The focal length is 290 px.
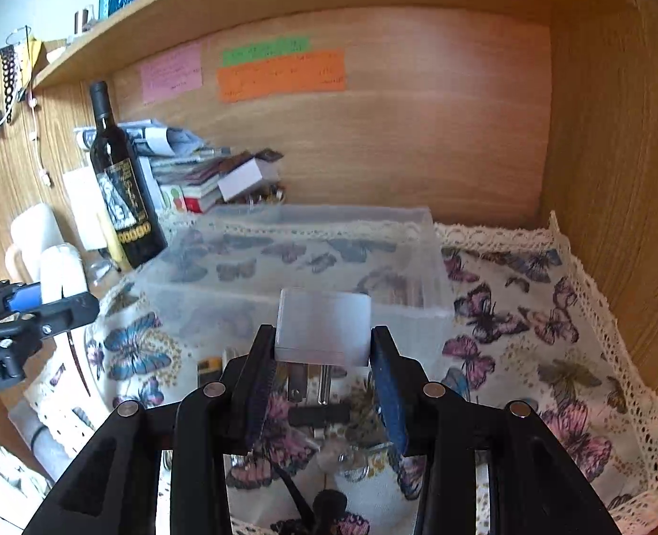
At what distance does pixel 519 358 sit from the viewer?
0.21m

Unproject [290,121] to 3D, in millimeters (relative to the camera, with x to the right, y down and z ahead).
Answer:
(-58, -221, 404)

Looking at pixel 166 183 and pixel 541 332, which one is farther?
pixel 166 183

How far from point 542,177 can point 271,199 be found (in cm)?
42.2

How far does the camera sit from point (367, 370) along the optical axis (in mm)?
222

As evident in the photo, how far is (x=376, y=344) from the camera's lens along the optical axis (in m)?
0.10

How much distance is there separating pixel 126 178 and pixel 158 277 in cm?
14.4

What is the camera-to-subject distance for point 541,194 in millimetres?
359

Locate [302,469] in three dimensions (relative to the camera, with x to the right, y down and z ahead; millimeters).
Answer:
(-16, 130, 157)

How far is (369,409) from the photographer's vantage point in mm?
193

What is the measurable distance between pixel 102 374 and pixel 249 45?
0.47 m

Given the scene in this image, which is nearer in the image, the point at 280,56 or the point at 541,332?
the point at 541,332

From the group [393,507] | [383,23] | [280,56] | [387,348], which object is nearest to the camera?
[387,348]

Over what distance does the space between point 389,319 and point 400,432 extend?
11.5 cm

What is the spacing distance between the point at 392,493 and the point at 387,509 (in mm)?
12

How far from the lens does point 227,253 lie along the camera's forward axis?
0.38 meters

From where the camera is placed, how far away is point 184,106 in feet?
1.35

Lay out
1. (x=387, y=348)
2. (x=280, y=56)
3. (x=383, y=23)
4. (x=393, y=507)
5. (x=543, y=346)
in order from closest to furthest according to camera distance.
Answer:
(x=387, y=348), (x=393, y=507), (x=543, y=346), (x=383, y=23), (x=280, y=56)

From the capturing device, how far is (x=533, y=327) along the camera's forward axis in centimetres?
23.2

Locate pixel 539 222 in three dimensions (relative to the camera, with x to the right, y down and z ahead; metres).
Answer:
(0.332, -0.069, 0.370)

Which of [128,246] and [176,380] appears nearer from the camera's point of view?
[176,380]

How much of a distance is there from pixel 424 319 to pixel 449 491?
137 mm

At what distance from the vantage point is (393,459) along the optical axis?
0.519 feet
